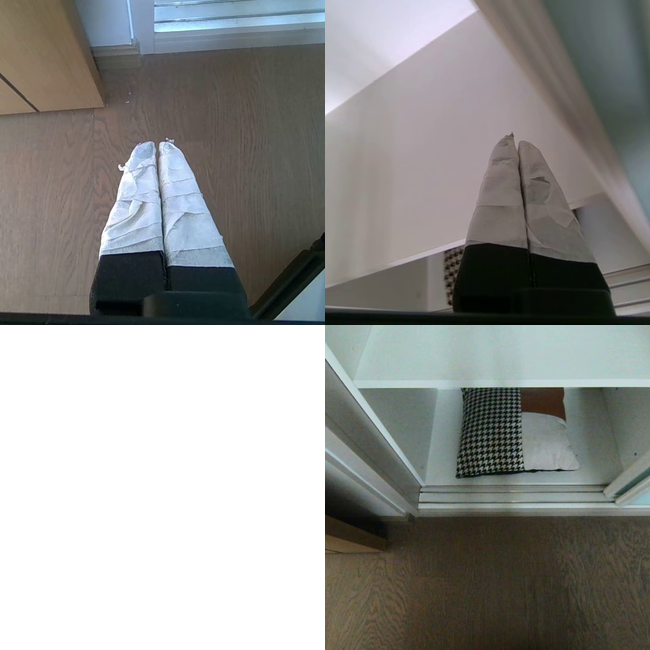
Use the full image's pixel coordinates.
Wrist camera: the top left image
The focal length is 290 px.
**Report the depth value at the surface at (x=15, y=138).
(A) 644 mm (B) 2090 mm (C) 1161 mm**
(A)

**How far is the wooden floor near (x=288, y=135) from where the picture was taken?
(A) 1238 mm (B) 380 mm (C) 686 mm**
(C)

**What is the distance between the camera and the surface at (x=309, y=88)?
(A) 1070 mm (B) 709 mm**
(B)

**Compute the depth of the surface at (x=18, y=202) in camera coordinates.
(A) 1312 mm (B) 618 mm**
(B)

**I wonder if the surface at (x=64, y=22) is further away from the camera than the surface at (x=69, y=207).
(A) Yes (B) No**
(B)

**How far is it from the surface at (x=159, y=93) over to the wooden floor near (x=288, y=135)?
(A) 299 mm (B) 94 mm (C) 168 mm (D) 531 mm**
(A)

